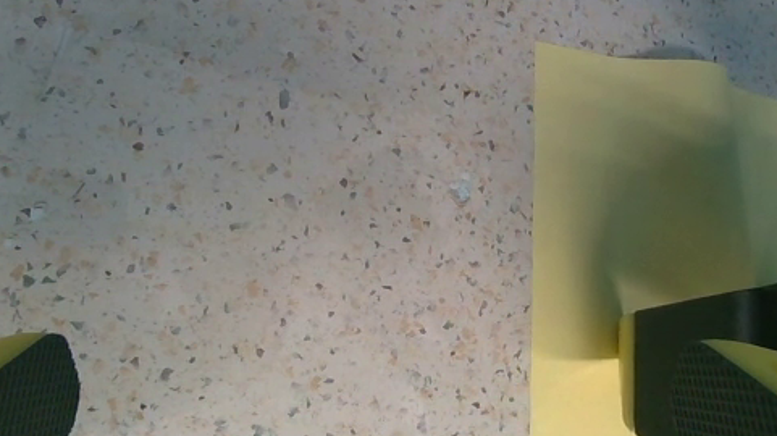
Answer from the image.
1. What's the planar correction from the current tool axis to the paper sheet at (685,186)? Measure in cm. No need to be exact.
Move 12 centimeters right and 6 centimeters down.
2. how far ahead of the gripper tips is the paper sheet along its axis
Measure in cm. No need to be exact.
Around 14 centimeters forward.
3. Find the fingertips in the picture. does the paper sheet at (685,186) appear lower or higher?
In the picture, the paper sheet at (685,186) appears higher than the fingertips.
